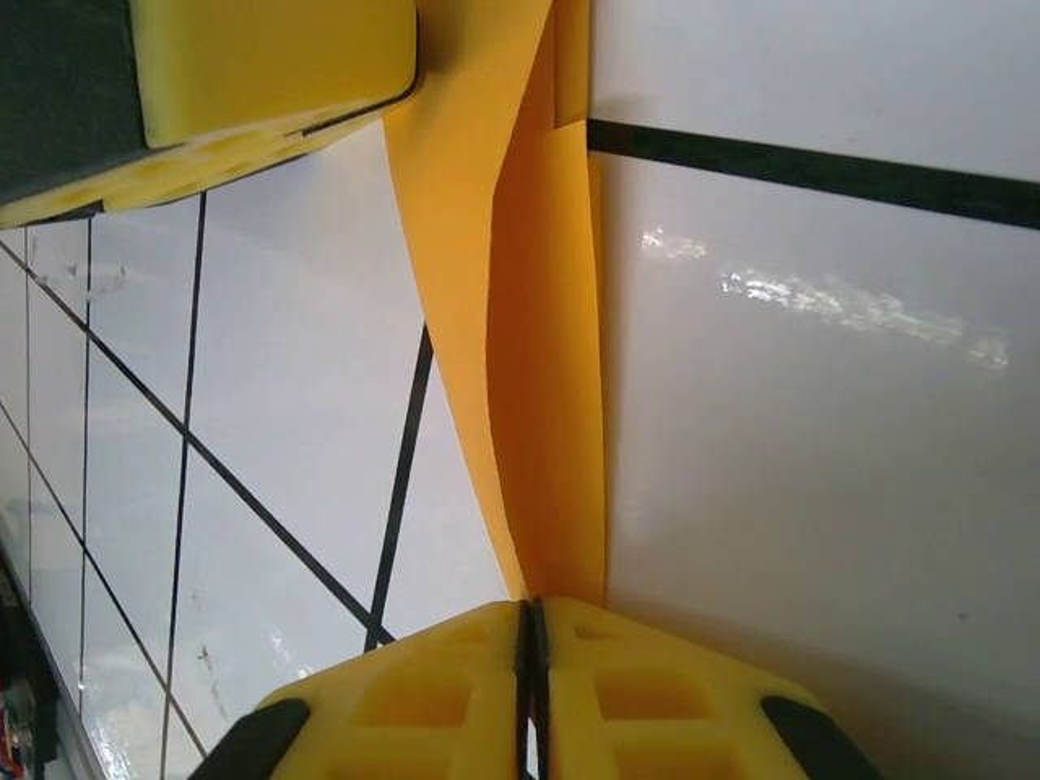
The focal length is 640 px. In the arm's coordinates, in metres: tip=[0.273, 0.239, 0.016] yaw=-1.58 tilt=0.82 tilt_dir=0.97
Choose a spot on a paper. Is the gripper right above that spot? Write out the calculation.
Paper: pixel (520, 325)
Spot straight below the gripper: (564, 619)
Offset right in the image ≈ -0.002 m
Offset up in the image ≈ 0.044 m
Image right, in the arm's axes = (cos(yaw), sin(yaw)) = (cos(-1.58), sin(-1.58)) = (-0.009, -1.000)
Image up, in the arm's axes = (-sin(yaw), cos(yaw)) = (1.000, -0.009)
Move = offset right × image right + offset up × image up = -0.002 × (-0.009, -1.000) + 0.044 × (1.000, -0.009) = (0.044, 0.002) m
New position = tip + move = (0.273, 0.239) + (0.044, 0.002) = (0.317, 0.241) m
Distance to move = √(0.044² + 0.002²) = 0.044 m
Lined up (within 0.02 m)? 0.044 ≥ 0.02, so no
